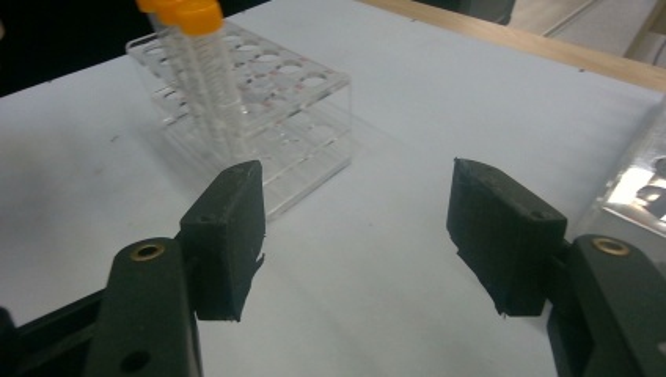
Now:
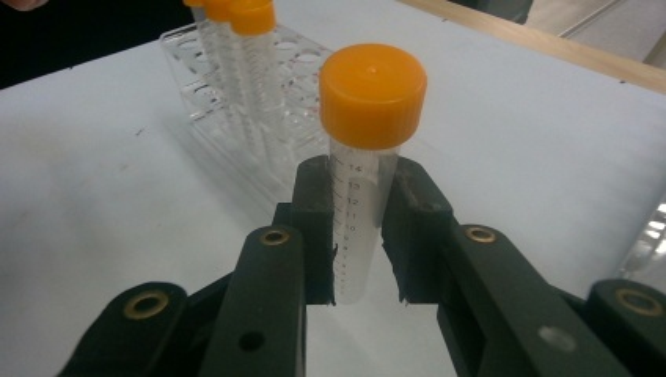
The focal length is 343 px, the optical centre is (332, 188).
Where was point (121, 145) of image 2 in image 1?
[96, 151]
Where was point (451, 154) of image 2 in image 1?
[414, 145]
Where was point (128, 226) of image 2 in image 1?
[100, 227]
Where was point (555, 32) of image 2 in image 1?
[538, 31]
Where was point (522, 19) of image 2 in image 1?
[505, 20]
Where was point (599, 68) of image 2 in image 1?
[562, 59]
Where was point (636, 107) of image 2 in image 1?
[593, 93]
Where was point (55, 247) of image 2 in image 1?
[28, 249]
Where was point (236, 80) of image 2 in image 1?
[194, 80]
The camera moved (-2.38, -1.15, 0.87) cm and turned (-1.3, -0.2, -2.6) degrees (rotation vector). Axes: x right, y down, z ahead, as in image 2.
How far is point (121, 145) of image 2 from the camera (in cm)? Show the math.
Match in image 1: (96, 151)
Lens distortion: small
Corrected for the turn = (96, 151) rotated by (1.3, 0.2, 2.6) degrees = (99, 133)
Parallax in x = 99 - 121 = -22 px
Pixels from centre = 99 - 332 = -233 px
Depth = (focal length * move right - pixels from centre * move ahead) / parallax = (343 * (-2.38) - (-233) * 0.87) / (-22) = (-816.34 - (-202.71)) / (-22) = -613.63 / (-22) = 27.9 cm
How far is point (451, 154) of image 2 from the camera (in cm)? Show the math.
Match in image 1: (414, 145)
Lens distortion: small
Corrected for the turn = (414, 145) rotated by (1.3, 0.2, 2.6) degrees = (418, 141)
Parallax in x = 418 - 451 = -33 px
Pixels from centre = 418 - 332 = 86 px
Depth = (focal length * move right - pixels from centre * move ahead) / parallax = (343 * (-2.38) - 86 * 0.87) / (-33) = (-816.34 - 74.82) / (-33) = -891.16 / (-33) = 27.0 cm
